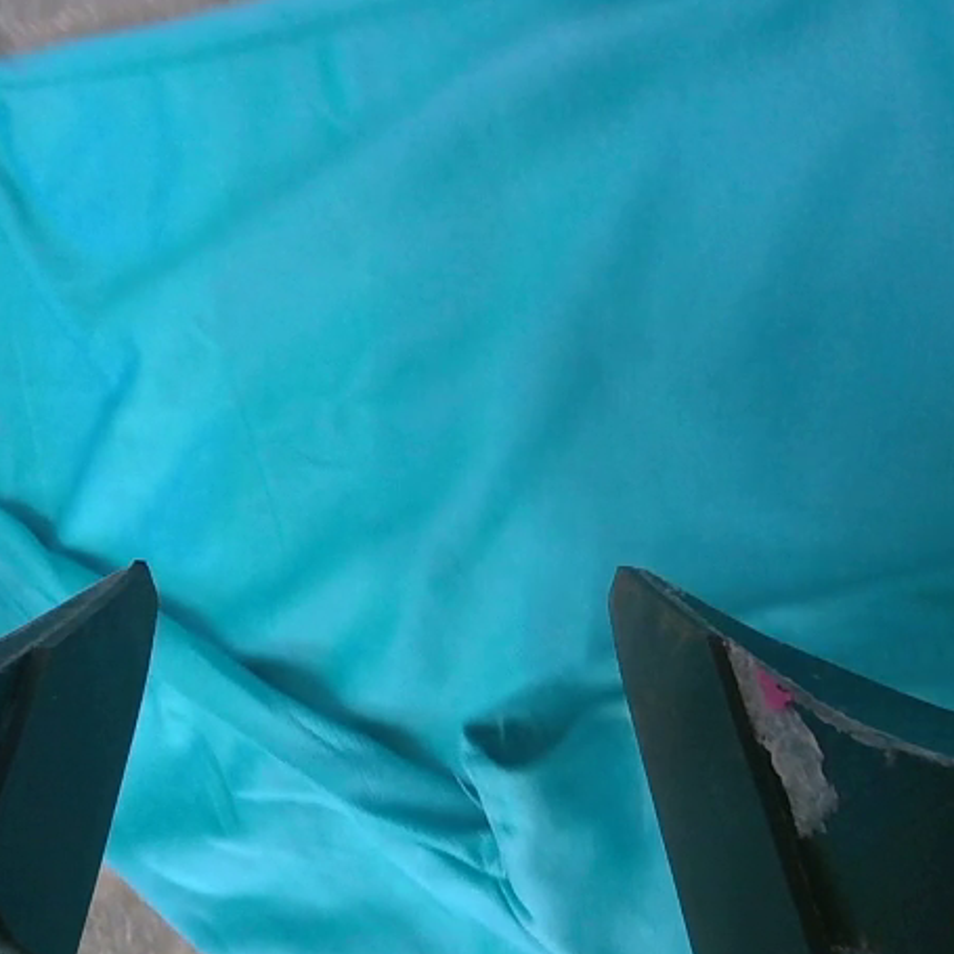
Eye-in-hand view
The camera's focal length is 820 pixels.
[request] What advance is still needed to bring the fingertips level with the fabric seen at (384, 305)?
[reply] Roughly 3.8 inches
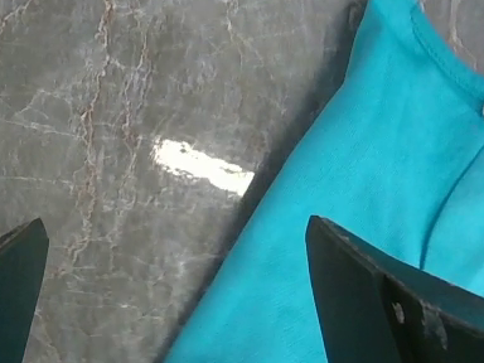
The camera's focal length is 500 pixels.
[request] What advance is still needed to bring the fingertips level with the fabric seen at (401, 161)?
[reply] Roughly 2.8 inches
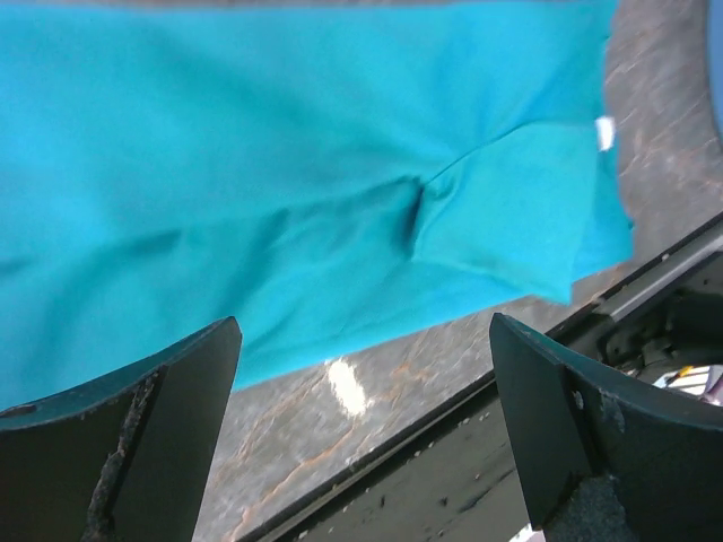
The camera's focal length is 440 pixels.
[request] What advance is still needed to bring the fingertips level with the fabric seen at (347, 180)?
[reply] Roughly 5.0 inches
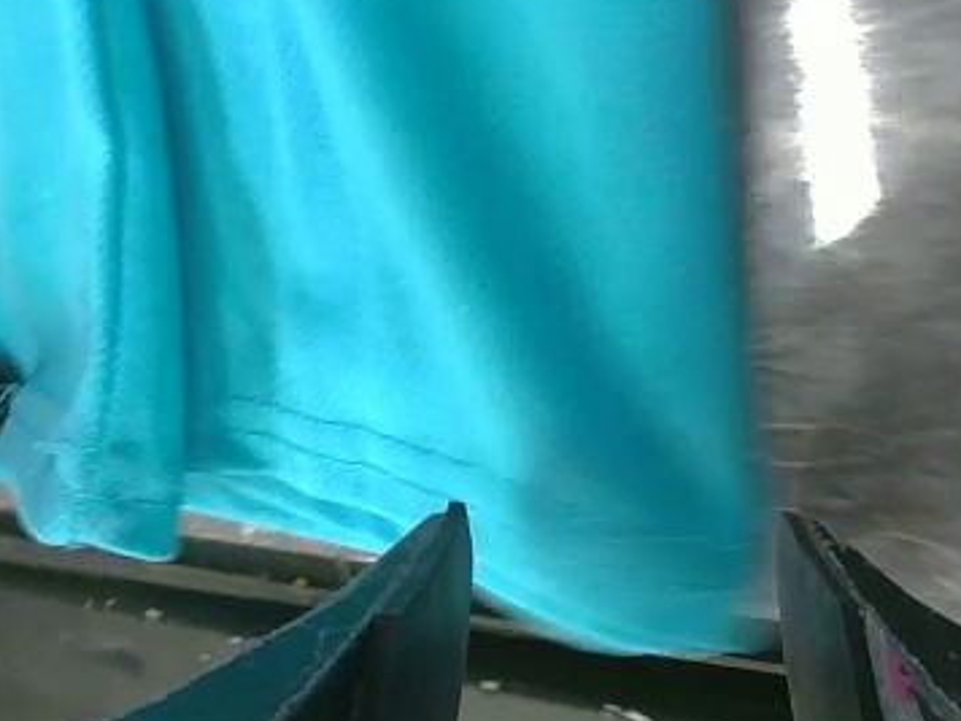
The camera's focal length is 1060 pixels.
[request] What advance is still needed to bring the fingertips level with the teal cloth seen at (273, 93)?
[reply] Roughly 2.6 inches
